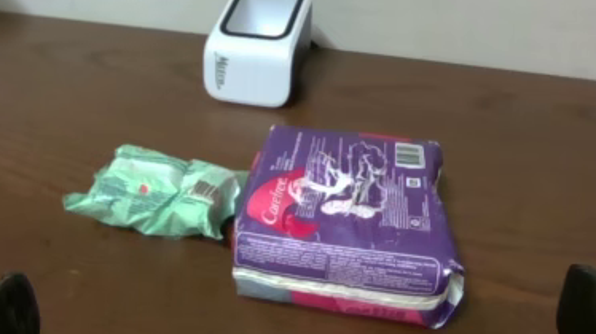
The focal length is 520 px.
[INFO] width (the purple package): 4.5 in.
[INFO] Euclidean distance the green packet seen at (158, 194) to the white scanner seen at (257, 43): 7.6 in.
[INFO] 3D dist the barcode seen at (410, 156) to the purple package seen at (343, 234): 3.4 in.
